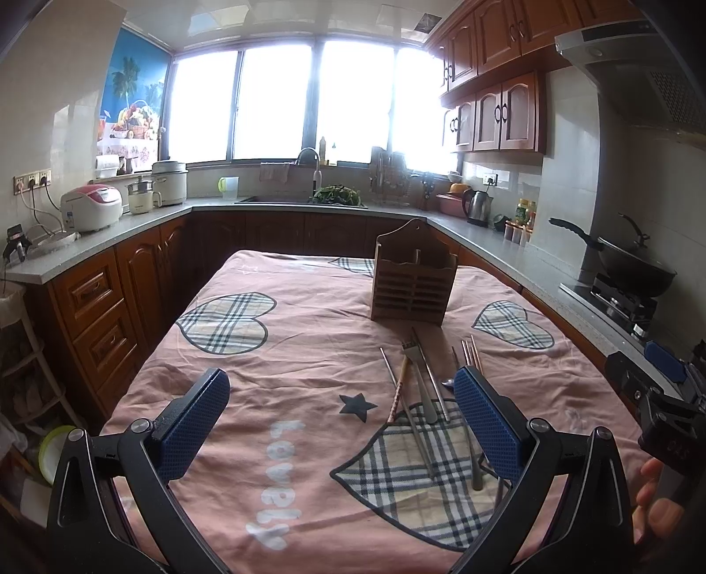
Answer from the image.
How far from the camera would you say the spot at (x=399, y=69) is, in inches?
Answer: Its depth is about 68.0 in.
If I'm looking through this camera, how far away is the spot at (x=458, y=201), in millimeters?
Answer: Roughly 1681 mm.
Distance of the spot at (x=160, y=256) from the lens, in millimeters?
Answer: Around 1161 mm.
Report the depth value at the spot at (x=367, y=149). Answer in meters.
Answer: I'd say 2.015 m.
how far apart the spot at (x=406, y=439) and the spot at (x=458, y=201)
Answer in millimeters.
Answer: I get 1777 mm.
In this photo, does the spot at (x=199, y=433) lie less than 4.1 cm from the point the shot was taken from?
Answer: no
